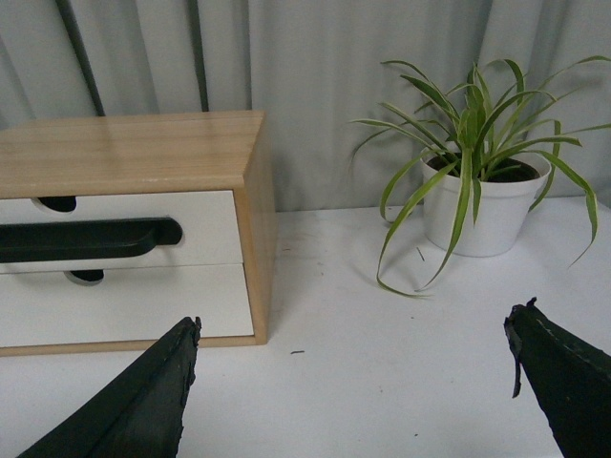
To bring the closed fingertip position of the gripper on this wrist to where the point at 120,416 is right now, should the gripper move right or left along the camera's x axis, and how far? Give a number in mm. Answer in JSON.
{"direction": "left", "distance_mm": 41}

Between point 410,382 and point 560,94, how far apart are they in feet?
1.67

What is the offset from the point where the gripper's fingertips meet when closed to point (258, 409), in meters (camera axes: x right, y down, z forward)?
(-0.055, 0.150, 0.269)

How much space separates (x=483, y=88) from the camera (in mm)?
561

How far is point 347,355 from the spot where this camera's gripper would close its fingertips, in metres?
0.34

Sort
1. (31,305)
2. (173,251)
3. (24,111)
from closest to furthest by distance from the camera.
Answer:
(173,251) < (31,305) < (24,111)

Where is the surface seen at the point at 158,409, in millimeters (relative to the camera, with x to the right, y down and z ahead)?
(-31, 37, 79)

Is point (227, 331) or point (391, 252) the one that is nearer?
point (227, 331)

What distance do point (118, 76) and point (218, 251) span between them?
0.37 metres

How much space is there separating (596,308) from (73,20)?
0.80 metres

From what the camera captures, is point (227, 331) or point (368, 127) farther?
point (368, 127)

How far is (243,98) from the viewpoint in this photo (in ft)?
1.95

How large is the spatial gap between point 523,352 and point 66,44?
670 millimetres

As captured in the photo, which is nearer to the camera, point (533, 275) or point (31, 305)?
point (31, 305)

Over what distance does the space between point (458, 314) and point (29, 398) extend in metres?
0.49

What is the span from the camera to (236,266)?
14.74 inches

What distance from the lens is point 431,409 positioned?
1.183ft

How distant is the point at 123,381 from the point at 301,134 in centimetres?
59.4

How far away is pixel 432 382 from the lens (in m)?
0.39

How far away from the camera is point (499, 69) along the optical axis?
0.57 metres

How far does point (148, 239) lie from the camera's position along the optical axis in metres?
0.33

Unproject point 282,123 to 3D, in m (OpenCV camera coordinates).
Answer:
(-0.039, -0.180, 0.622)

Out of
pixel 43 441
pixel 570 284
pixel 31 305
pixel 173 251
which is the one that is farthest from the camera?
pixel 570 284

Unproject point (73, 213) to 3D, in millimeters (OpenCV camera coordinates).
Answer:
(-211, -19, 343)

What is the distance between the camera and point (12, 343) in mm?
427

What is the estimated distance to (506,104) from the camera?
1.549 ft

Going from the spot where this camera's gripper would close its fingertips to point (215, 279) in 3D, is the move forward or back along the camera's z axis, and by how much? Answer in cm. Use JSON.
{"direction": "forward", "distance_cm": 28.3}
